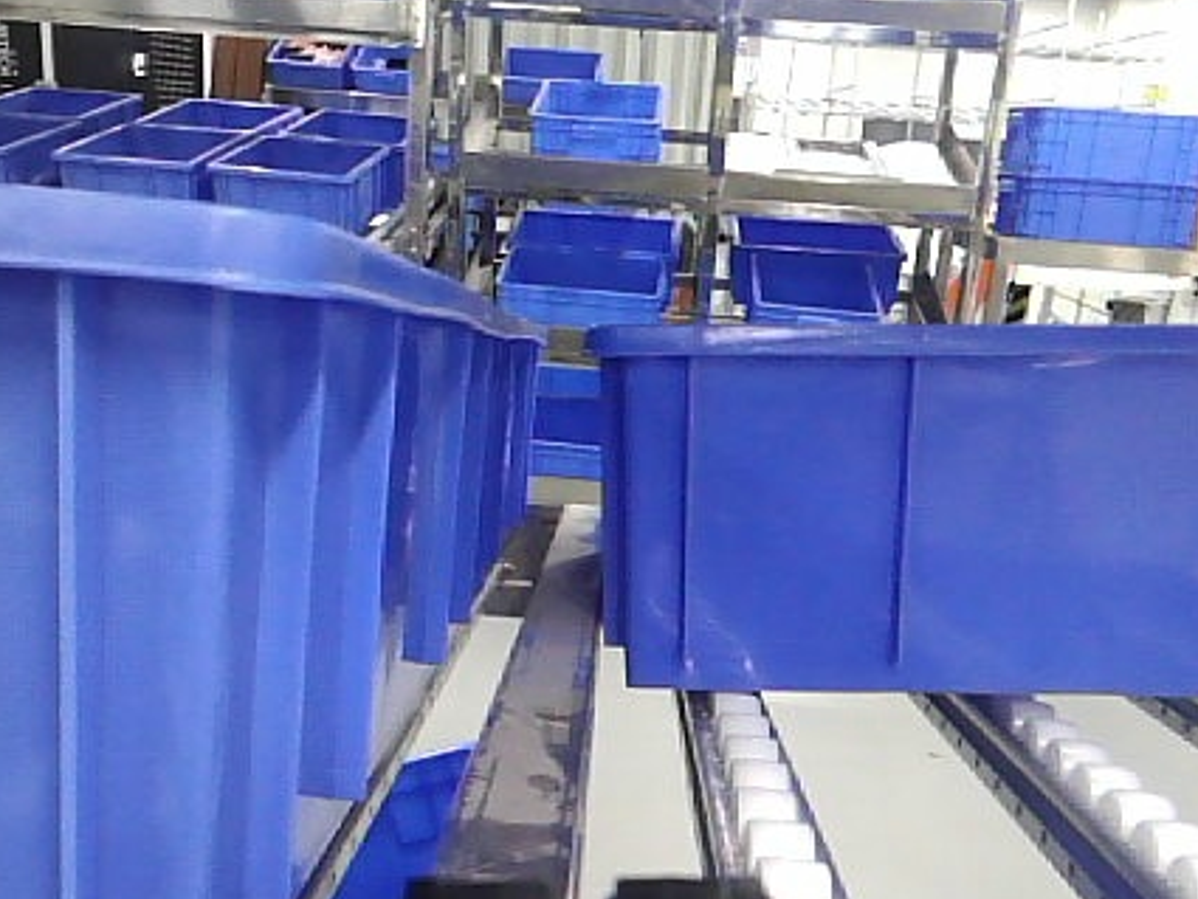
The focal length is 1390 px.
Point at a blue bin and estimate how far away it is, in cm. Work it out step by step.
Position in the image: (1188, 486)
Opposite edges: (1028, 689), (1035, 328)
Size in pixels = sqrt((1035 - 1028)^2 + (689 - 328)^2) = 361 px
Physical size ≈ 16.4 cm
Depth = focal length * physical size / size in pixels = 1390 * 16.4 / 361 = 63.1 cm
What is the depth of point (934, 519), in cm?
62.4
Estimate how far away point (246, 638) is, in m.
0.279
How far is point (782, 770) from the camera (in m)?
0.541
